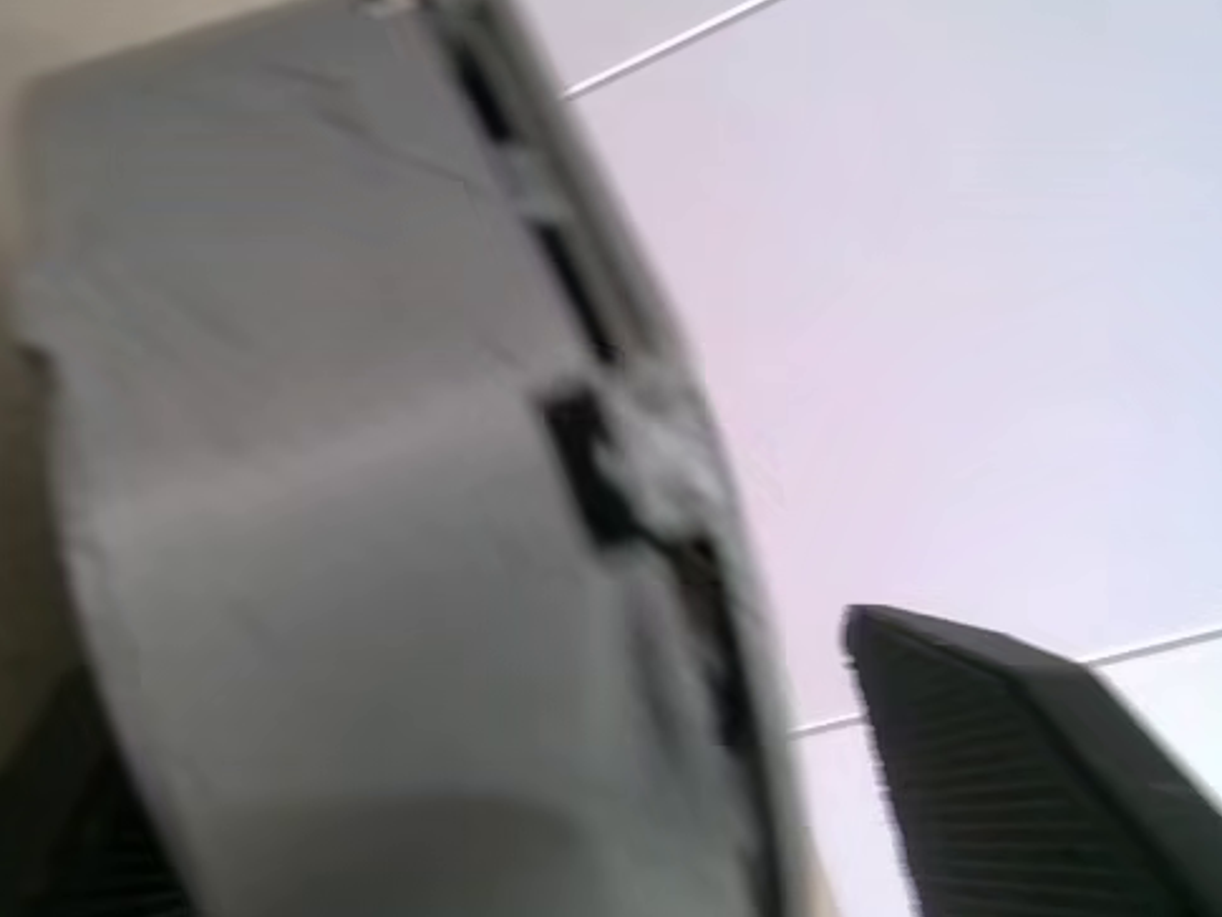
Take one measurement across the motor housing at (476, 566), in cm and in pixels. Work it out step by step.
Real span: about 4.3 cm
Edge pixels: (99, 678), (736, 489)
Apparent span = sqrt((736 - 99)^2 + (678 - 489)^2) = 664 px
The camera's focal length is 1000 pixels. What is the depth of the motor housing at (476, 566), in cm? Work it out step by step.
Distance = focal length * real span / apparent span = 1000 * 4.3 / 664 = 6.5 cm
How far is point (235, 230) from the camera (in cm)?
7.0
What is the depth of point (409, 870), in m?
0.064
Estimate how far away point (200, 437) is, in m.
0.063
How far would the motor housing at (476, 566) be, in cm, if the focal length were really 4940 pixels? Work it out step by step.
Distance = focal length * real span / apparent span = 4940 * 4.3 / 664 = 32.0 cm
